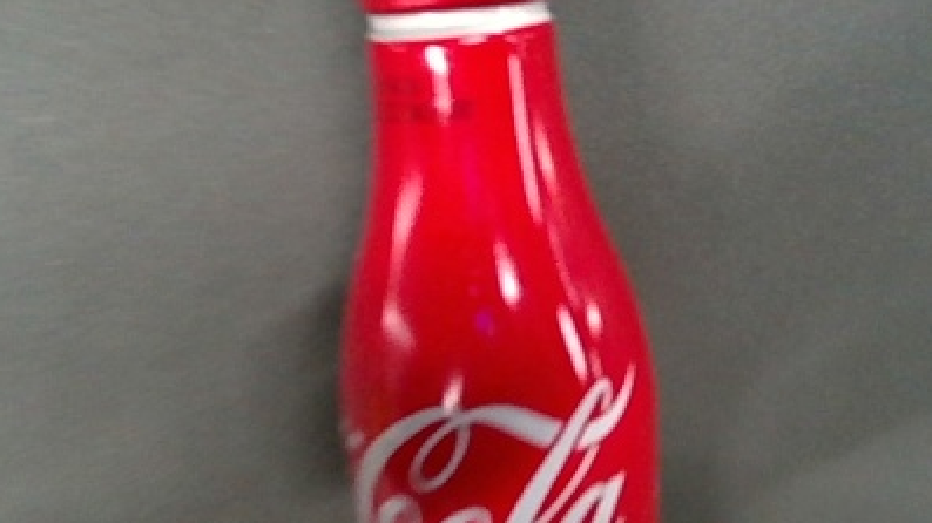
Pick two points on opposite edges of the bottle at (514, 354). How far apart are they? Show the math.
Real size: about 4.8 cm
Edges: (342, 361), (649, 350)
Size in the image = sqrt((649 - 342)^2 + (361 - 350)^2) = 307 px
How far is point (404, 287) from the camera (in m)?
0.132
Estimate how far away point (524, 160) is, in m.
0.129
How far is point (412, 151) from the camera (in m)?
0.130
